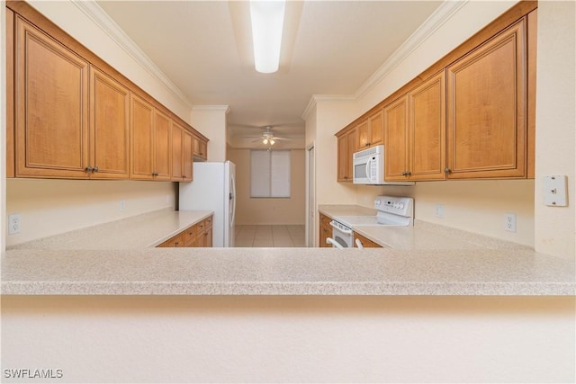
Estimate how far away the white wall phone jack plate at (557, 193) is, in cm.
99.2
